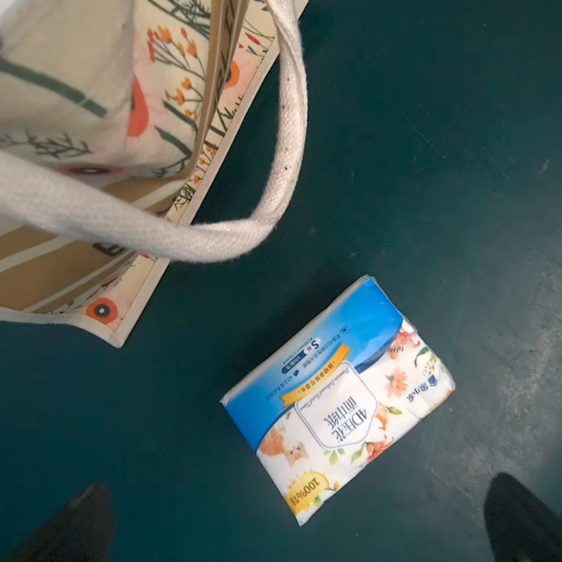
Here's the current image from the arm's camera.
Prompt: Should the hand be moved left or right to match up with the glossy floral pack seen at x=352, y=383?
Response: right

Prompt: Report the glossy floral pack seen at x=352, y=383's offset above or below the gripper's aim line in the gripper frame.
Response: down 8.3cm

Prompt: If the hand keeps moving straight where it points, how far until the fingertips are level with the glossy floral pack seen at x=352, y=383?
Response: 11.6cm

